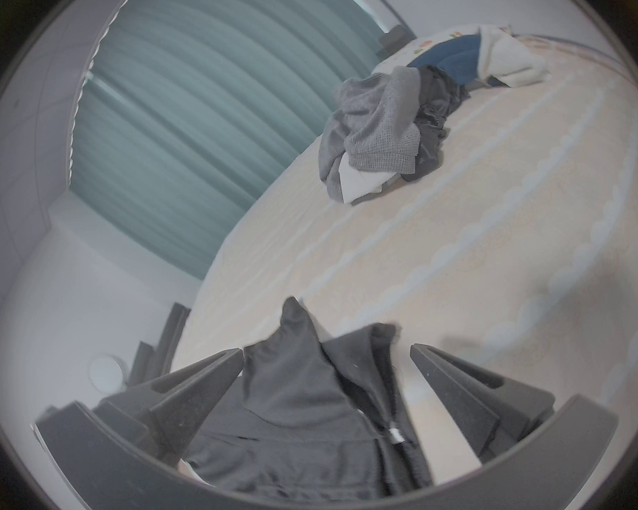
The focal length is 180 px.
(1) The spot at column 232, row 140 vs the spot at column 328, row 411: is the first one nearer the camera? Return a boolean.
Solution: False
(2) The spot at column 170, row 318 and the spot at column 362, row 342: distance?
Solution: Measured in 3D, the distance from the spot at column 170, row 318 to the spot at column 362, row 342 is 262.6 centimeters.
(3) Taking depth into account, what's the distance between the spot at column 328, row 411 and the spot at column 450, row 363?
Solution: The 3D distance between the spot at column 328, row 411 and the spot at column 450, row 363 comes to 11.7 centimeters.
